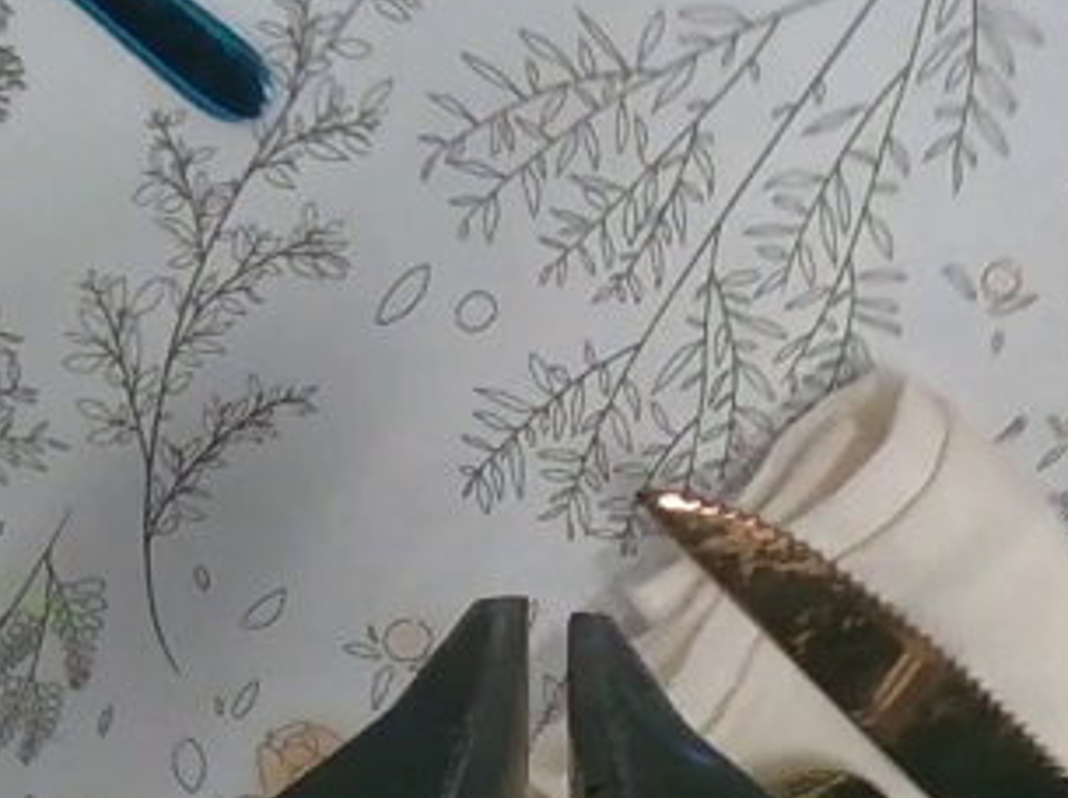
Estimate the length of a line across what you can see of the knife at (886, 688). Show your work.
Physical size ≈ 1.8 cm
Edge pixels: (853, 723), (933, 640)
Size in pixels = sqrt((933 - 853)^2 + (723 - 640)^2) = 115 px
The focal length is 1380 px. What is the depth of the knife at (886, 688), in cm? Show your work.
Depth = focal length * physical size / size in pixels = 1380 * 1.8 / 115 = 21.6 cm
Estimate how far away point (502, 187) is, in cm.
20.5
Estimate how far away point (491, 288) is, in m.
0.210
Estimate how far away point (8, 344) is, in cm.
20.6
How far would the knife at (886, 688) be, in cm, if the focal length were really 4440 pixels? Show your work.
Depth = focal length * physical size / size in pixels = 4440 * 1.8 / 115 = 69.5 cm
